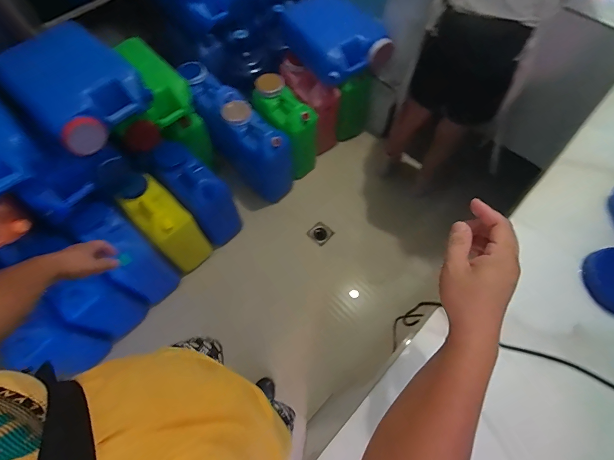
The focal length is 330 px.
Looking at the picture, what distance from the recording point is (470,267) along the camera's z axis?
0.353 meters

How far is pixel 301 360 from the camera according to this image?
4.767 ft

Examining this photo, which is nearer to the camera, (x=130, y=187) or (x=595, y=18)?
(x=595, y=18)

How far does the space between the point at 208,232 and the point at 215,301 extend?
348 millimetres

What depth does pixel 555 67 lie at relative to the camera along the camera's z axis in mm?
1024

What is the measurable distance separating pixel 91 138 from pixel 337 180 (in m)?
1.041

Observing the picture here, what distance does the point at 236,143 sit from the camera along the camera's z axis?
141.8 cm

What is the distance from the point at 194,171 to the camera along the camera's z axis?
132.4 centimetres

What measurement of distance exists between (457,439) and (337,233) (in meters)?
1.280

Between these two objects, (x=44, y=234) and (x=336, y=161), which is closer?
(x=44, y=234)

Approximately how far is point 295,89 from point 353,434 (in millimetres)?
1442

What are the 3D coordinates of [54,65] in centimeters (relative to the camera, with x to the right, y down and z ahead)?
(-79.1, -51.6, 103.4)

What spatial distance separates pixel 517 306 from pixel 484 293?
301mm

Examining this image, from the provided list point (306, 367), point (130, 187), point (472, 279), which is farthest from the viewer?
point (306, 367)

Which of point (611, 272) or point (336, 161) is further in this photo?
point (336, 161)

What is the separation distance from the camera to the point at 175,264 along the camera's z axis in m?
1.416

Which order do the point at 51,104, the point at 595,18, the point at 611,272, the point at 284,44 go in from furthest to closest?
the point at 284,44, the point at 51,104, the point at 595,18, the point at 611,272

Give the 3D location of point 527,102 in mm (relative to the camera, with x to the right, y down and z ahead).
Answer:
(748, -432, 1116)

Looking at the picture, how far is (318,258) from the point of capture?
1.595 metres

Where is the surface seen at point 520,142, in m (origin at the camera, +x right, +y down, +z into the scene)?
(0.766, -0.312, 1.180)

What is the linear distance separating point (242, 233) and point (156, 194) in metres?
0.454

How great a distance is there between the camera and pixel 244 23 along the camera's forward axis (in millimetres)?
1852

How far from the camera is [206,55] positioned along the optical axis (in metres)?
1.639
